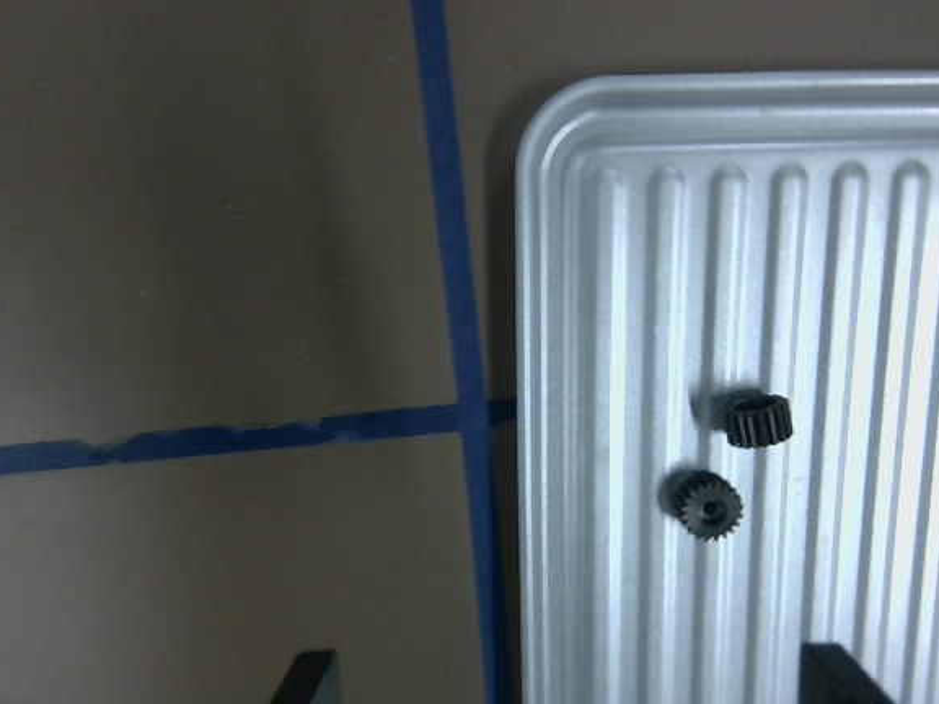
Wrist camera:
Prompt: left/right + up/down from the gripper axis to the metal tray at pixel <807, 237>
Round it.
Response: Right: 9 cm, up: 10 cm.

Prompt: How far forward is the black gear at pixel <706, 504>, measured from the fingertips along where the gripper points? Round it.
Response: Approx. 11 cm.

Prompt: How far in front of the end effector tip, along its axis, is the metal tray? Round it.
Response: Approx. 11 cm.

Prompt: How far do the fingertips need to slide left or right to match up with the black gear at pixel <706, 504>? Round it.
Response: Right: 6 cm.

